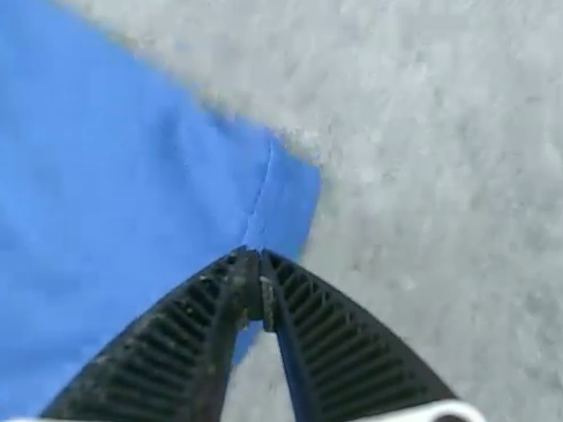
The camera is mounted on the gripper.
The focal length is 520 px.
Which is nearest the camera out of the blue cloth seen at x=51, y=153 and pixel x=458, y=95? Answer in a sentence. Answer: Between the blue cloth seen at x=51, y=153 and pixel x=458, y=95, the one that comes first in depth is the blue cloth seen at x=51, y=153.
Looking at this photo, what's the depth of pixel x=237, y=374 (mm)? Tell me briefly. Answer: Looking through the camera, pixel x=237, y=374 is about 184 mm away.
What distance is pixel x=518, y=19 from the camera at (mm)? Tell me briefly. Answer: The camera sees pixel x=518, y=19 at a depth of 187 mm.
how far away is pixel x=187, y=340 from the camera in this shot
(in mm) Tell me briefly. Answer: The depth of pixel x=187, y=340 is 98 mm.
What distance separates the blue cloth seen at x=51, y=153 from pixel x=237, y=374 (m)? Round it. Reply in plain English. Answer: Straight-line distance, the blue cloth seen at x=51, y=153 to pixel x=237, y=374: 0.09 m.
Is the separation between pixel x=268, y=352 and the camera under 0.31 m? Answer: yes
